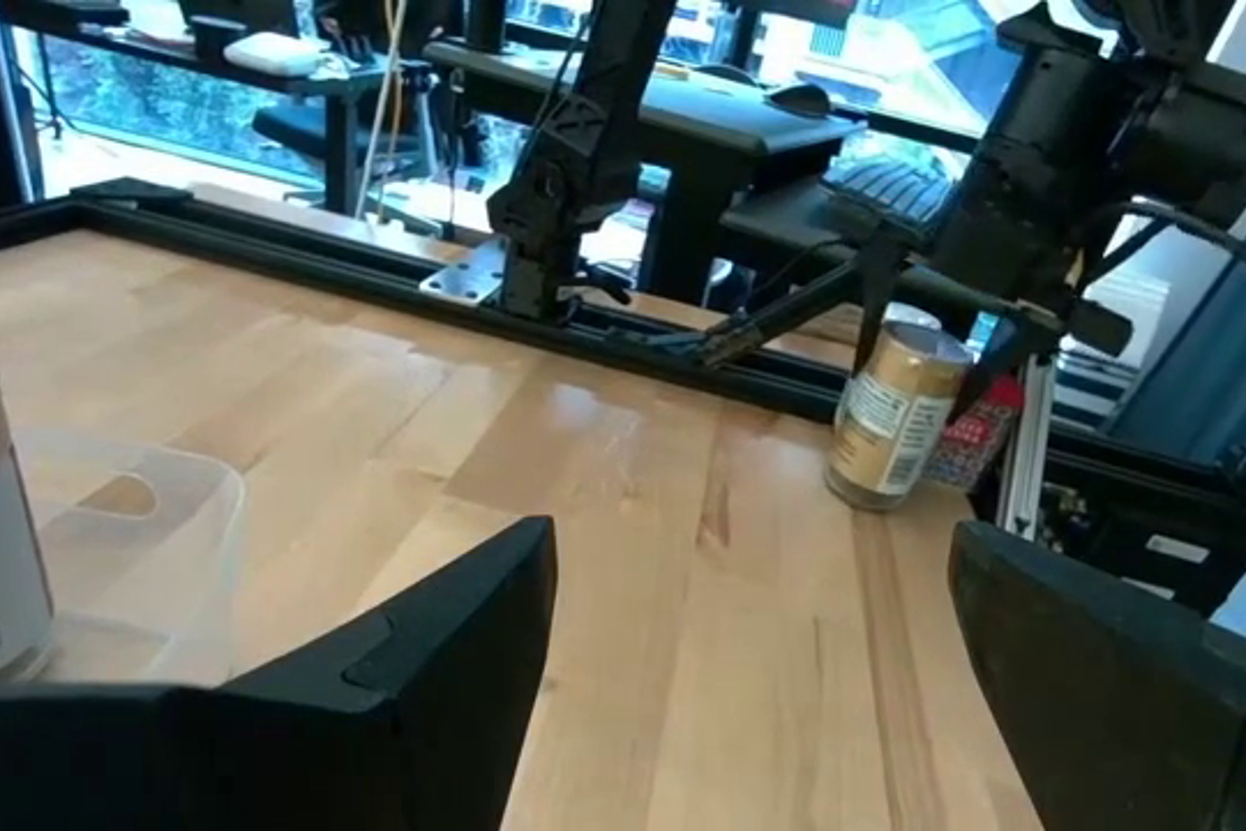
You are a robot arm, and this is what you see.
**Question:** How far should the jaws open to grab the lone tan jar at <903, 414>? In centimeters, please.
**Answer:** 6.4 cm, roughly.

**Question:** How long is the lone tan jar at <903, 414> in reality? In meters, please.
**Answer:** Somewhere around 0.121 m.

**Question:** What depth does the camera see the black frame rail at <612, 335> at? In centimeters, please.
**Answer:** Somewhere near 58.0 cm.

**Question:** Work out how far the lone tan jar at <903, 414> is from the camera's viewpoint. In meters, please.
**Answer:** Looks like 0.456 m.

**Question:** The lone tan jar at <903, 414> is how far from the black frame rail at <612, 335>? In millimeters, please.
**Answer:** My estimate is 232 mm.

